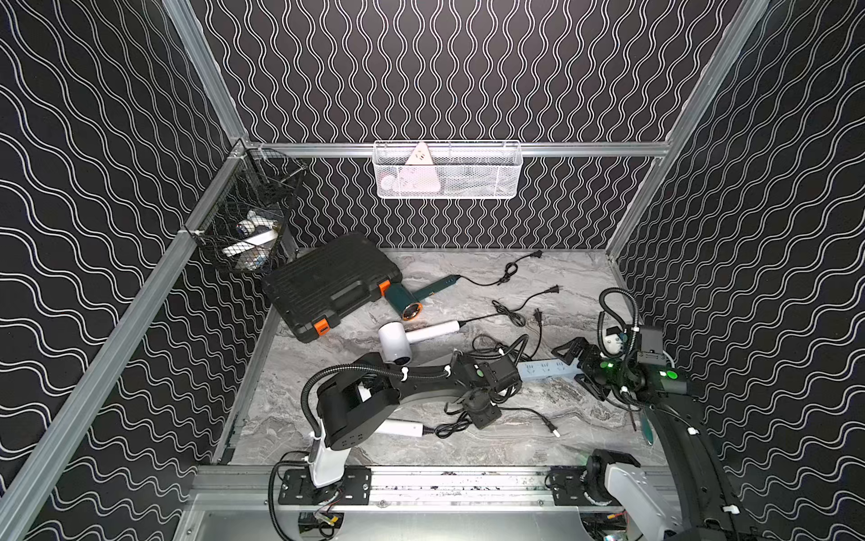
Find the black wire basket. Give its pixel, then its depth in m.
(239, 226), 0.854 m
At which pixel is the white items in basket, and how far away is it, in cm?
(258, 235), 77.5 cm
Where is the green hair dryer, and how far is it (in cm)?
(407, 303), 99.4 cm
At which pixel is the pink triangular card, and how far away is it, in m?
(419, 174), 0.874 m
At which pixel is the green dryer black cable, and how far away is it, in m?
(511, 268), 1.174 m
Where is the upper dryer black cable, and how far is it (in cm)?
(514, 315), 103.7 cm
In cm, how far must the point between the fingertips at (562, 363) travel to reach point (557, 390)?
14.4
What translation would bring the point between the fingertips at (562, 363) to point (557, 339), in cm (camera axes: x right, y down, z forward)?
6.1, -2.3, 20.2
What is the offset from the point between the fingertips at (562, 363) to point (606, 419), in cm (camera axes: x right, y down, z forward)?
13.4, 15.6, 5.9
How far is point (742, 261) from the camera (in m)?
0.723
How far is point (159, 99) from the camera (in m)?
0.661
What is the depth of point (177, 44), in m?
0.721
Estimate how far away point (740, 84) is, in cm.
74.6
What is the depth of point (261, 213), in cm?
92.1
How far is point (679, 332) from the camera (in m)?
0.920
